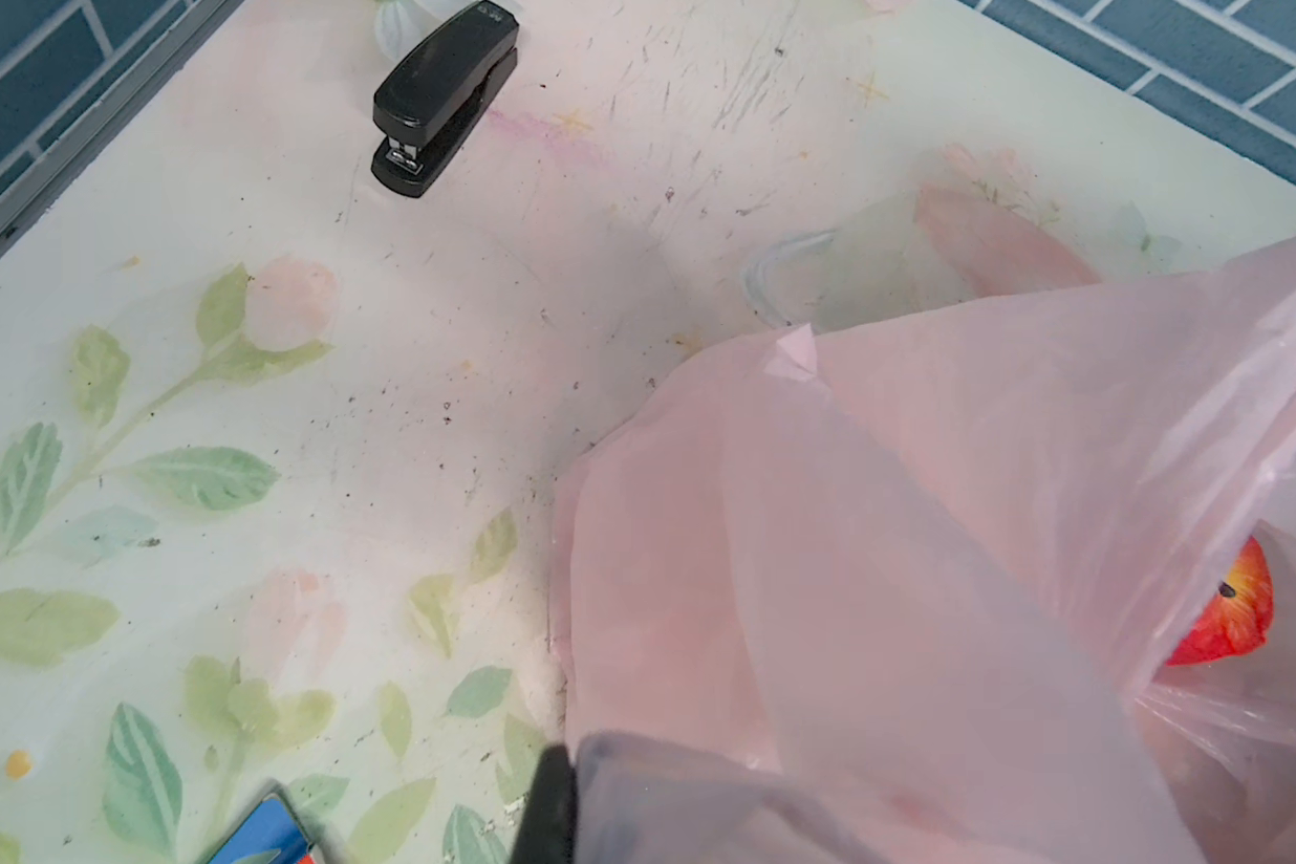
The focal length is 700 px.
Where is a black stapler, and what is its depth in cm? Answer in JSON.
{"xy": [440, 87], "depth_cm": 33.2}
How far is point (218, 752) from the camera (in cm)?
25.9
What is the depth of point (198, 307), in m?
0.318
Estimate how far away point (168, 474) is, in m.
0.290
